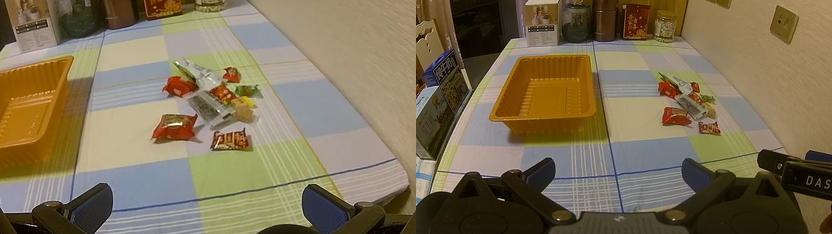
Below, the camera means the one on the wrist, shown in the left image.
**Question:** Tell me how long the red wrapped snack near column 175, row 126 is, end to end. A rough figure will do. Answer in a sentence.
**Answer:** From one end to the other, the red wrapped snack near column 175, row 126 is roughly 59 mm.

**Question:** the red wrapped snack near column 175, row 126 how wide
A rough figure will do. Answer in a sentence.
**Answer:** To grasp the red wrapped snack near column 175, row 126, the gripper must open about 39 mm.

